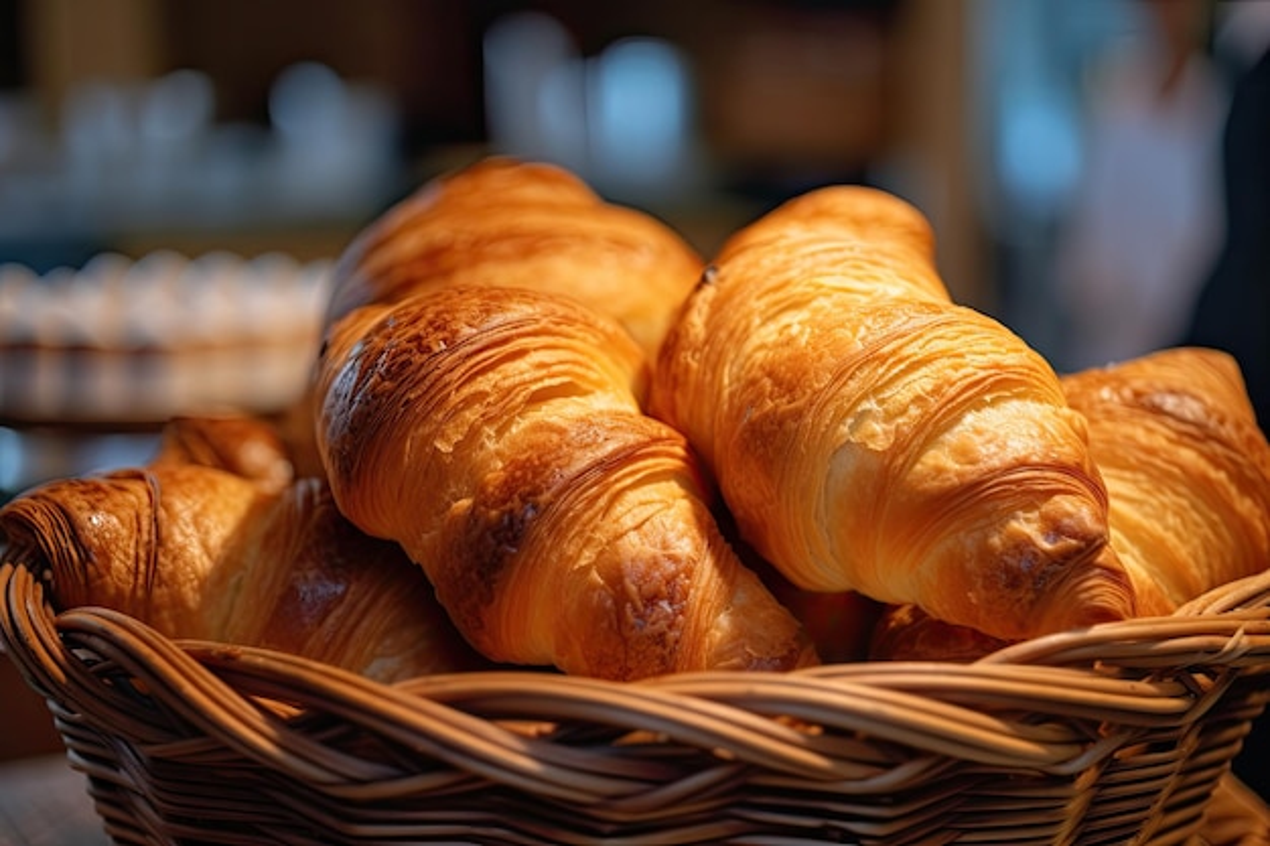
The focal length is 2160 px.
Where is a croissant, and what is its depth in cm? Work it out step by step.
Pixel: (536, 487)
Endpoints: (341, 321), (792, 666)
Apparent size = sqrt((792 - 341)^2 + (666 - 321)^2) = 568 px
True size ≈ 12.5 cm
Distance = focal length * true size / apparent size = 2160 * 12.5 / 568 = 47.5 cm
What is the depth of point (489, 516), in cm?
46.9
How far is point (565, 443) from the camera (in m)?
0.475
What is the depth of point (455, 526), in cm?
47.5
